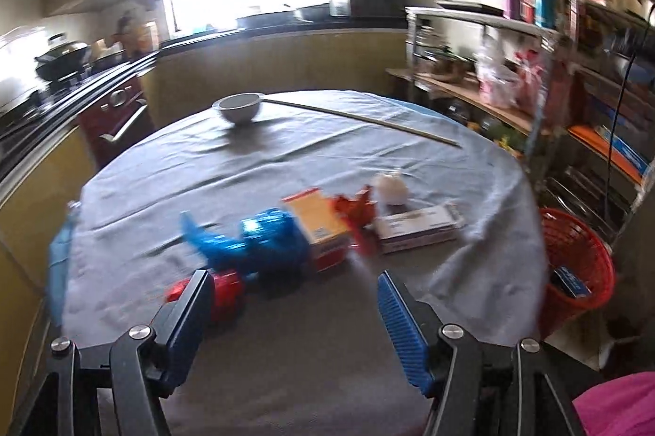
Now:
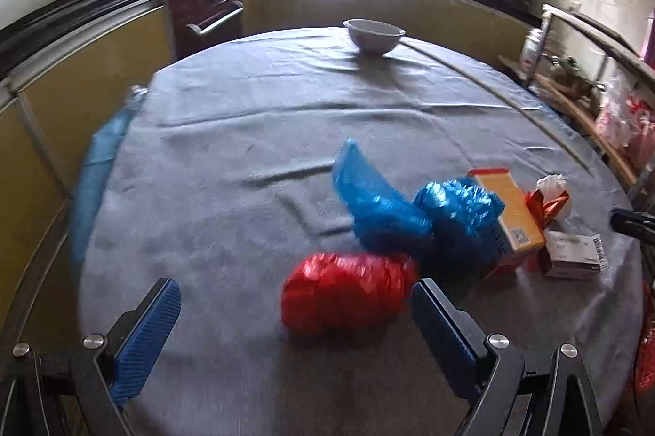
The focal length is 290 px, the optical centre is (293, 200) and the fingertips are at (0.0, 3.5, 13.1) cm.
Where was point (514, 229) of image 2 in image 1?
[316, 229]
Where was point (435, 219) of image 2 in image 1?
[249, 243]
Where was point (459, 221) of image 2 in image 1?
[258, 239]
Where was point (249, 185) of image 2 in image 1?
[151, 254]
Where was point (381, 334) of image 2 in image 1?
[235, 323]
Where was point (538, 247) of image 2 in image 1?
[343, 235]
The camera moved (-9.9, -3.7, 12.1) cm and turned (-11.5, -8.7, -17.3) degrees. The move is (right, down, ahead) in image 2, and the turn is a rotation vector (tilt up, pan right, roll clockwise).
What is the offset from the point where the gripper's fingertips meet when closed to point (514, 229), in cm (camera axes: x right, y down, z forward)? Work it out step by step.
Match in image 1: (316, 229)
Lens distortion: too large to triangulate
Depth by eye ≈ 16.8 cm
Right of the camera ≈ 16.3 cm
Down from the camera ≈ 2.1 cm
Offset = (right, down, depth) - fingertips = (16.3, 2.1, 16.8) - (0.0, 3.5, 13.1) = (16.3, -1.4, 3.7) cm
Would closing now pinch that exact spot? no
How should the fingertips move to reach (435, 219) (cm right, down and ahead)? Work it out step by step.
Match in image 1: (249, 243)
Lens distortion: too large to triangulate
Depth by eye ≈ 17.3 cm
Right of the camera ≈ 9.3 cm
Down from the camera ≈ 1.3 cm
Offset = (right, down, depth) - fingertips = (9.3, 1.3, 17.3) - (0.0, 3.5, 13.1) = (9.3, -2.2, 4.2) cm
Would closing now pinch that exact spot? no
